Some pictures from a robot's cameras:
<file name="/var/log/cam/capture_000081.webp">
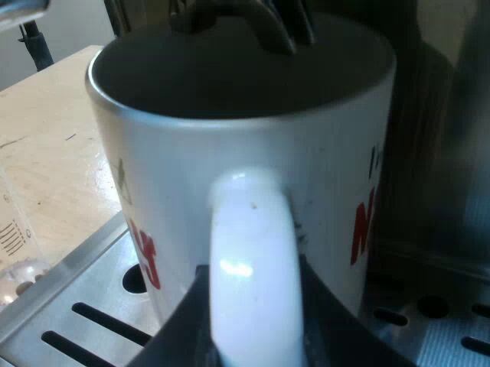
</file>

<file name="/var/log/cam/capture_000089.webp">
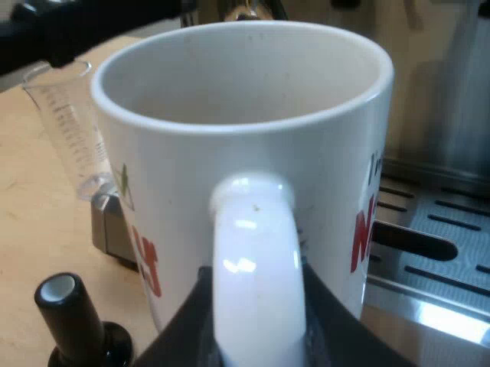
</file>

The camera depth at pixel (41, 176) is 465 mm.
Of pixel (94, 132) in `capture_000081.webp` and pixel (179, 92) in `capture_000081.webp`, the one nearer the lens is pixel (179, 92) in `capture_000081.webp`.
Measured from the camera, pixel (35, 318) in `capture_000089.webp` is 318 mm away.
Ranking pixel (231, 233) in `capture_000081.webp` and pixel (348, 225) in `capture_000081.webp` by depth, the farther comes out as pixel (348, 225) in `capture_000081.webp`.
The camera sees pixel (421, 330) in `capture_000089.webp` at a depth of 230 mm.
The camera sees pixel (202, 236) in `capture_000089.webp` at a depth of 124 mm.
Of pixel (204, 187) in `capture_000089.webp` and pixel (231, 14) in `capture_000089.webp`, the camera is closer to pixel (204, 187) in `capture_000089.webp`.
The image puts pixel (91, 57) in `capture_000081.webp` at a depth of 605 mm.
